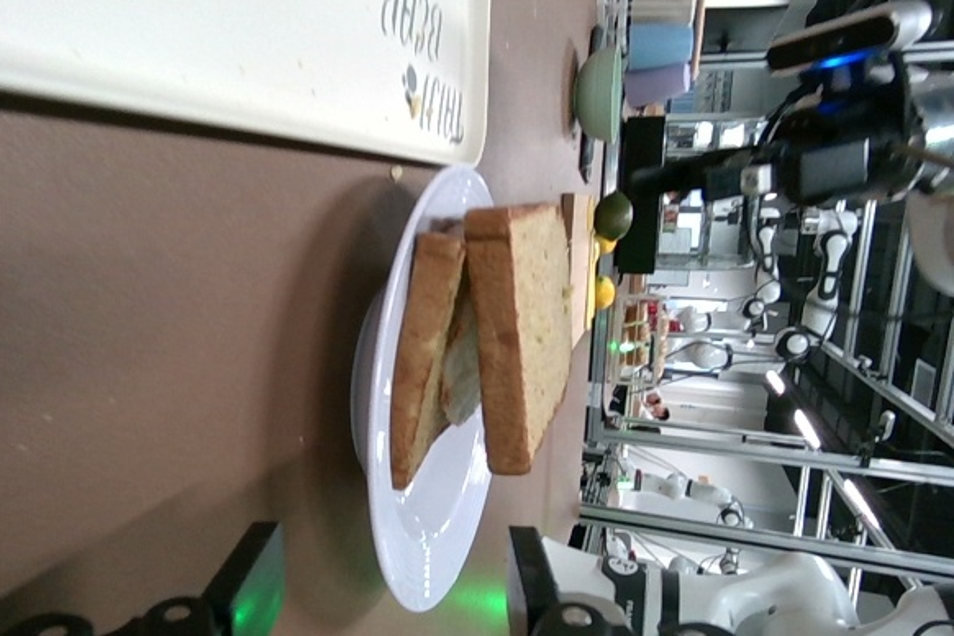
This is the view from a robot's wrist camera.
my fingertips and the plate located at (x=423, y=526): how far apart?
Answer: 0.157 meters
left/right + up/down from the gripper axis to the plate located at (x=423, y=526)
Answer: right by 0.005 meters, then down by 0.046 meters
